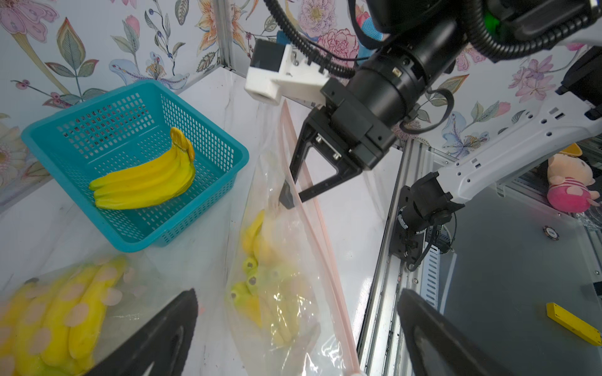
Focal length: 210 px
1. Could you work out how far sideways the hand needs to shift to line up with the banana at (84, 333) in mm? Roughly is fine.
left 270
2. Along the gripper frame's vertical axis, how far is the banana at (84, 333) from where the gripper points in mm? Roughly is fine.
down 192
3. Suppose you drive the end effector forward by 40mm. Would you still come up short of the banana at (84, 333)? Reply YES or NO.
YES.
